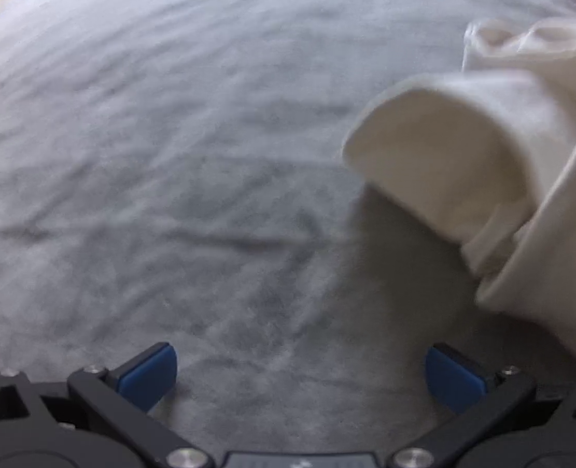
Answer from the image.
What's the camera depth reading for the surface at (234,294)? It's 16.9cm away.
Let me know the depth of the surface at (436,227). Around 16.9cm.
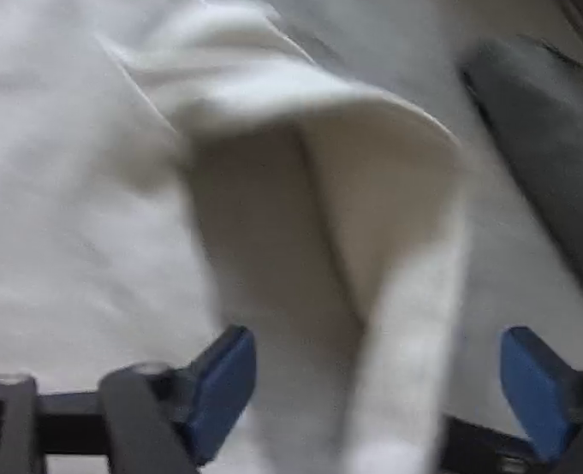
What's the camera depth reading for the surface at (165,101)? It's 24.1cm away.
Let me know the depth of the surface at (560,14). Around 65.5cm.
